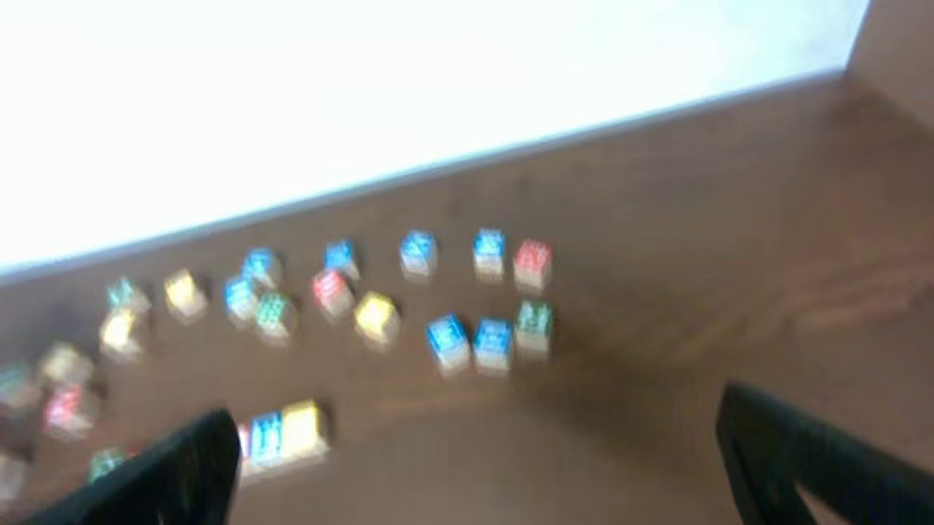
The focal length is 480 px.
Looking at the image, how far left or right of the fingertips is the blue-printed cube seen at column 448, row 341? 0.6 in left
The yellow-faced cube seen at column 377, row 320 is on the left or the right of the end effector? left
Lateral offset direction of the blue-edged block seen at column 267, row 423 relative to the TCP: left or right? left
Determine the axial distance between the fingertips and the yellow-faced cube seen at column 377, row 320. 12.8 in
